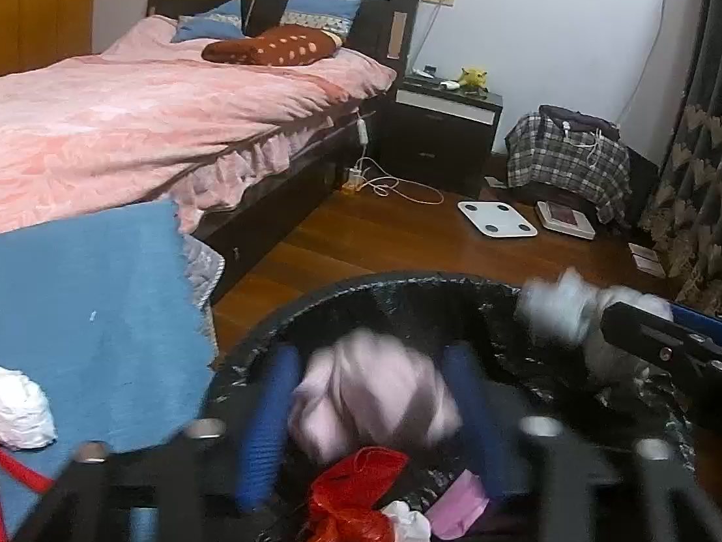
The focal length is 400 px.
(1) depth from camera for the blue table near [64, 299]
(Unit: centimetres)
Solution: Looking through the camera, the blue table near [64, 299] is about 27.9 centimeters away.
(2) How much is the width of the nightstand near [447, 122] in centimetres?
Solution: The nightstand near [447, 122] measures 50.9 centimeters across.
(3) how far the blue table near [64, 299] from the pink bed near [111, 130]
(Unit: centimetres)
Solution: Going straight from the blue table near [64, 299] to the pink bed near [111, 130] covers 50.2 centimeters.
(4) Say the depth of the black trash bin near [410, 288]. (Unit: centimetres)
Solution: The black trash bin near [410, 288] appears at a camera distance of 35.2 centimeters.
